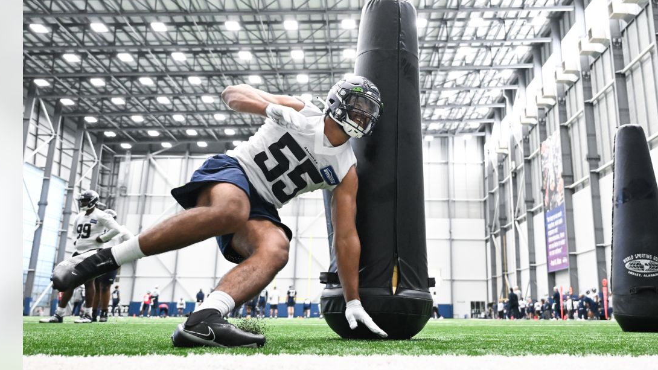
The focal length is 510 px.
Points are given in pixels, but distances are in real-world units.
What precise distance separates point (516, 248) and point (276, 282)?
14.8 m

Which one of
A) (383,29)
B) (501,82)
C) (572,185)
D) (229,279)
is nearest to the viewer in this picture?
(229,279)

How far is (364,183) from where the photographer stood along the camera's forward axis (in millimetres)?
3280

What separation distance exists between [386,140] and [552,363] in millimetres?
1919

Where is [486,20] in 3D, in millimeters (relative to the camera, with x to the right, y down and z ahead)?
(7163, -7477, 22767)

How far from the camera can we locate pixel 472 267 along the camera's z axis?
32.3 m

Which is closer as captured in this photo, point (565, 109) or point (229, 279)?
point (229, 279)

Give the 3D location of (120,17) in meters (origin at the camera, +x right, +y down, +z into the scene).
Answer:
(-9.26, -7.43, 22.87)

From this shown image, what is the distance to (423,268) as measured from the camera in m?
3.33

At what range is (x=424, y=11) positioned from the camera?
19.8 m

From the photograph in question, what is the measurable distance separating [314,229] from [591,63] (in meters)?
18.8

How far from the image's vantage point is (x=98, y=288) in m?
9.68

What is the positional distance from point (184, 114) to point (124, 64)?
168 inches

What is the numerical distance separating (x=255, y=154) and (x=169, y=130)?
32231 millimetres

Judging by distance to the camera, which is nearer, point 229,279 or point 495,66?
point 229,279

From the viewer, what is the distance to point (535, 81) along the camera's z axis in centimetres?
2447

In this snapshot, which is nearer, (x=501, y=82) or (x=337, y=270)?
(x=337, y=270)

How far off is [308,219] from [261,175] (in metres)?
30.2

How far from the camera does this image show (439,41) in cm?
2199

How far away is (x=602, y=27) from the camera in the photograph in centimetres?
1734

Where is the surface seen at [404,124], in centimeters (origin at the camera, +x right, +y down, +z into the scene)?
(51, -41, 343)

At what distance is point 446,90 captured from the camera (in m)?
26.5

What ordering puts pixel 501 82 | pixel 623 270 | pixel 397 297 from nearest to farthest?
pixel 397 297 → pixel 623 270 → pixel 501 82
